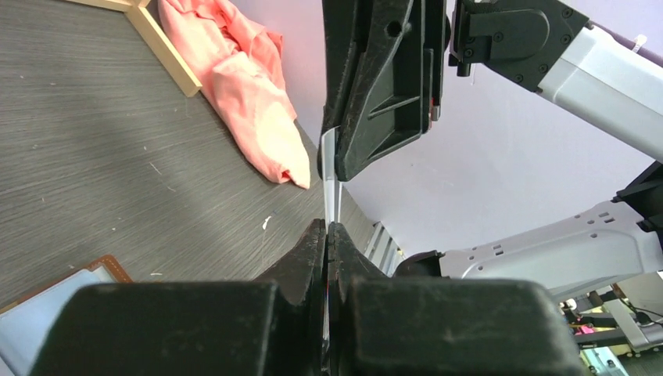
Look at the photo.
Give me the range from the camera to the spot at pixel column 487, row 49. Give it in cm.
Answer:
24 cm
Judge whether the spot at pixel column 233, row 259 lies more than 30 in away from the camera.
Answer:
no
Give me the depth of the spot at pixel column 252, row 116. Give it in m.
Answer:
0.48 m
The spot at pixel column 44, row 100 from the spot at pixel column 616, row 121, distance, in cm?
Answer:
47 cm
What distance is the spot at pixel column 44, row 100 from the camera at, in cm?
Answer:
29 cm
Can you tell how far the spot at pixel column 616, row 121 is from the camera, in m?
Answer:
0.26 m
